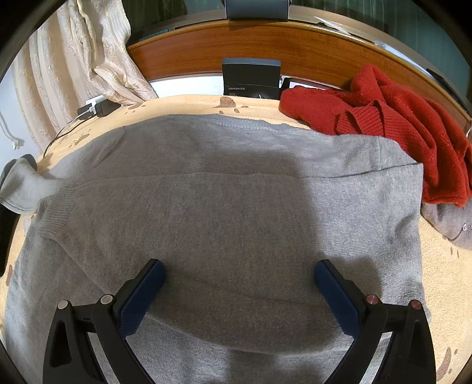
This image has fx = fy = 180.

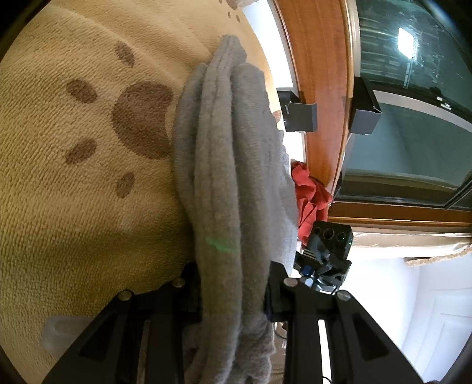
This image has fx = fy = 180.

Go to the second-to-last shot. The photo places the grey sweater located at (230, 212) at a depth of 128mm.
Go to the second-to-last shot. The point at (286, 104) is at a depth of 242mm.
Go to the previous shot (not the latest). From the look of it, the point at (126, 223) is 121mm from the camera.
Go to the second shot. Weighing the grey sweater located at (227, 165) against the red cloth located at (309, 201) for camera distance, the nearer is the grey sweater.
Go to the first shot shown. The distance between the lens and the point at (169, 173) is 157mm.
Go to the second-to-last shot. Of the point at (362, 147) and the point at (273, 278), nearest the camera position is the point at (273, 278).
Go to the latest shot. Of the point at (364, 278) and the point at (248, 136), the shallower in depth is the point at (248, 136).
